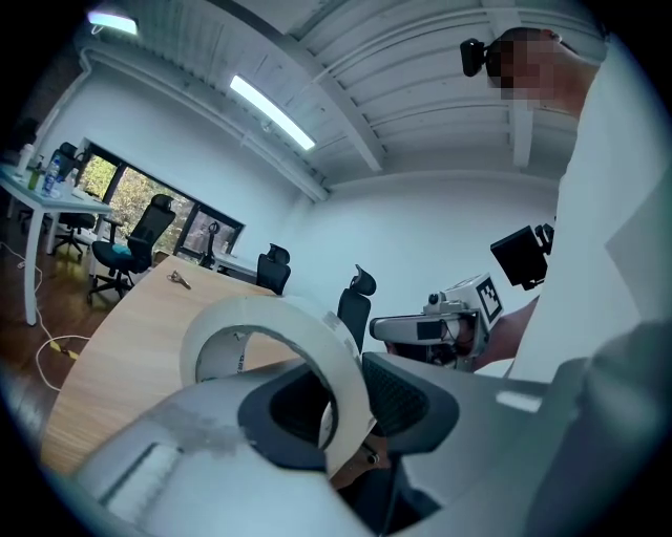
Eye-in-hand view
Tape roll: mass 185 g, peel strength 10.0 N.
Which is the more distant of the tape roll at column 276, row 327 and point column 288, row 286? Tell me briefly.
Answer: Point column 288, row 286 is the farther one.
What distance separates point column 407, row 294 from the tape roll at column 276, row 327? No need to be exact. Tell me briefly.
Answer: It comes to 1.4 metres.
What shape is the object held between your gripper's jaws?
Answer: It is shaped like a ring.
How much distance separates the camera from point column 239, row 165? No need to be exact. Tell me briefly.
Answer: I'd estimate 2.3 metres.
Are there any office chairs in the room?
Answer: Yes, there are several black office chairs in the room.
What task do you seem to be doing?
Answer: Picking up a tape roll
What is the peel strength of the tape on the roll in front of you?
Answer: The tape's peel strength is 10.0 N.
